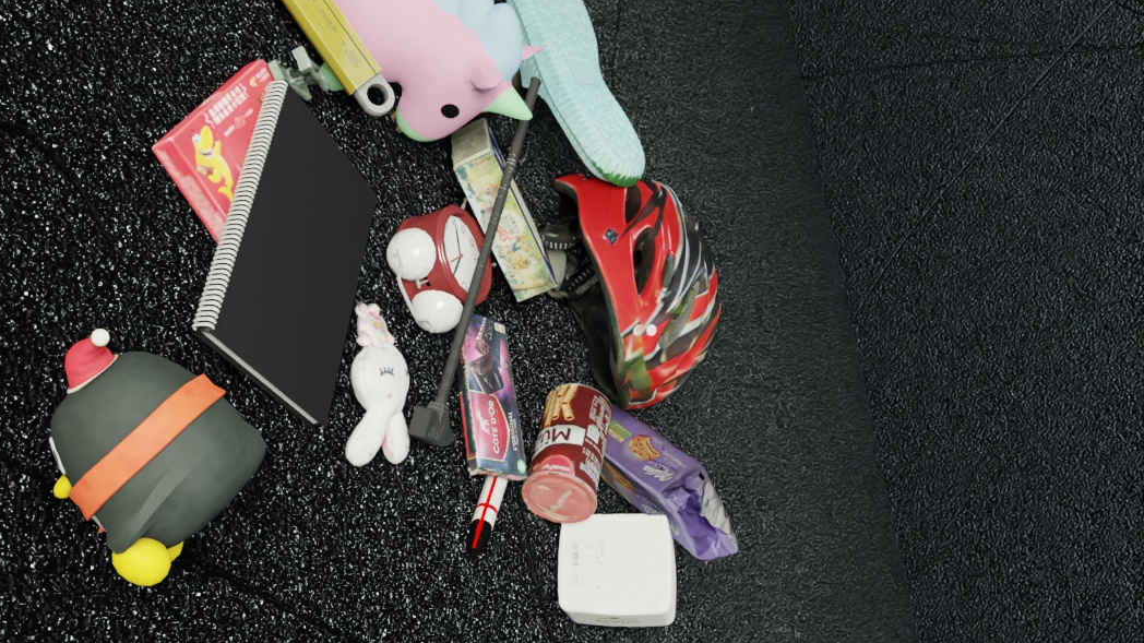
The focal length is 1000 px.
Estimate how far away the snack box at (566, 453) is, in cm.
98.0
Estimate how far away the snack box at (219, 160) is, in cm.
71.6
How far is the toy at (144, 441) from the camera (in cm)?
53.9
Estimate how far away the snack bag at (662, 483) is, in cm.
101.5
